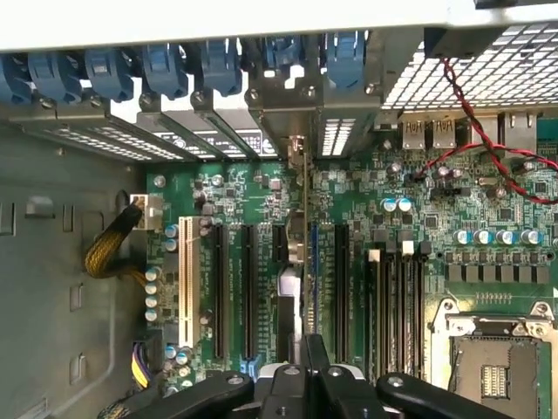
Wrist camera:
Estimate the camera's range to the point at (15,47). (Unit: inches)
3.5 inches
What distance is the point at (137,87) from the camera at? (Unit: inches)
5.0 inches
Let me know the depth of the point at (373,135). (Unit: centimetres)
22.2 centimetres
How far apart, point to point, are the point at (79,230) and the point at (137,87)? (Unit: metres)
0.099 metres
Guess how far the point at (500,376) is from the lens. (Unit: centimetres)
21.4 centimetres
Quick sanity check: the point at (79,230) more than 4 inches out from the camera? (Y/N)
Y
